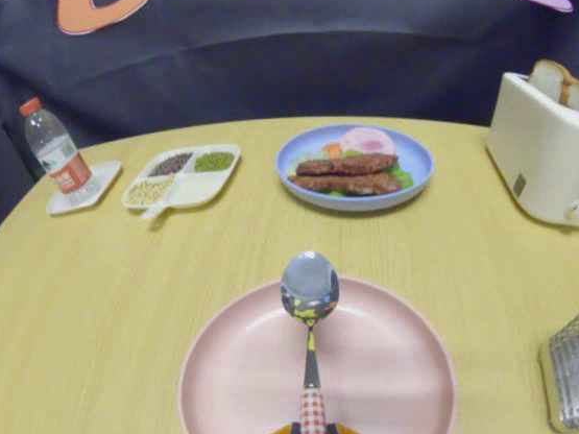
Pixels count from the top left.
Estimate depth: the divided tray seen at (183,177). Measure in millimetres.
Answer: Its depth is about 446 mm.
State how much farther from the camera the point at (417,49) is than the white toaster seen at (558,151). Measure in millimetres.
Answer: Estimated 300 mm.
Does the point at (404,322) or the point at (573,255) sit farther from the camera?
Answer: It would be the point at (573,255).
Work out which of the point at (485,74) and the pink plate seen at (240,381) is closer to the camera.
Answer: The pink plate seen at (240,381) sits closer.
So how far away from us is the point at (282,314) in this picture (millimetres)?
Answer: 267 mm or so.
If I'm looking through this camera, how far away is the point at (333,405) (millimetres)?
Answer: Maybe 203 mm.
